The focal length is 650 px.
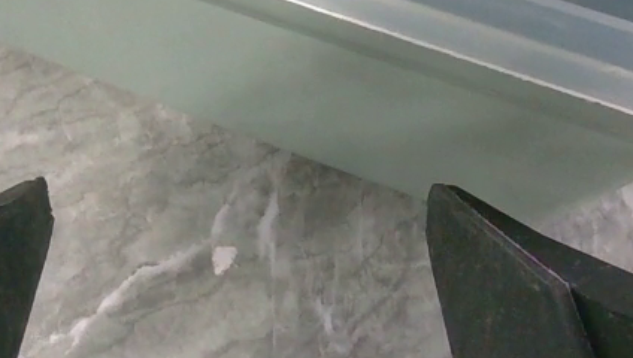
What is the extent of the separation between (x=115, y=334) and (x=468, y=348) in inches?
4.55

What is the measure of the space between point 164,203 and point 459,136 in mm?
102

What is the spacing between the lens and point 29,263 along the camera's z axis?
13.5 centimetres

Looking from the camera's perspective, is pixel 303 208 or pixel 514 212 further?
pixel 303 208

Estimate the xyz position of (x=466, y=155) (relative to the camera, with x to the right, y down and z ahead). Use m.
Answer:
(0.038, -0.006, 0.172)

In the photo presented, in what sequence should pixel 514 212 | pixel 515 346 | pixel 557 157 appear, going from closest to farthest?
pixel 515 346 < pixel 557 157 < pixel 514 212

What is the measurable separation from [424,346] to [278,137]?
7.8 cm

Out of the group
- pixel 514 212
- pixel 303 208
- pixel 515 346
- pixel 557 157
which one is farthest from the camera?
pixel 303 208

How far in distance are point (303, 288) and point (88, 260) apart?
69mm

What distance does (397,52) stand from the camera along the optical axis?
12.7 centimetres

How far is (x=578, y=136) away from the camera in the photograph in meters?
0.141

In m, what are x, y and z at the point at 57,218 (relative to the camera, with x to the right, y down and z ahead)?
(-0.086, 0.013, 0.209)

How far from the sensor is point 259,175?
22.1 cm

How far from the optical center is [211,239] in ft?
0.693

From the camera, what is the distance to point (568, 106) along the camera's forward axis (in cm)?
12.2

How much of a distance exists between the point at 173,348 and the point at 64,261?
4.5cm

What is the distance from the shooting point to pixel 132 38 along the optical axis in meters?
0.174

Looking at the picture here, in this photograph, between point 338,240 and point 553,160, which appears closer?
point 553,160

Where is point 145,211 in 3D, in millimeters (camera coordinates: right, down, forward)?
(-57, 11, 213)

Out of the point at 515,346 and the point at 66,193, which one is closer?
the point at 515,346

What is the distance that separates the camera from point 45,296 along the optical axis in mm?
200

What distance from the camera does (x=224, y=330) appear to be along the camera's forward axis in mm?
201
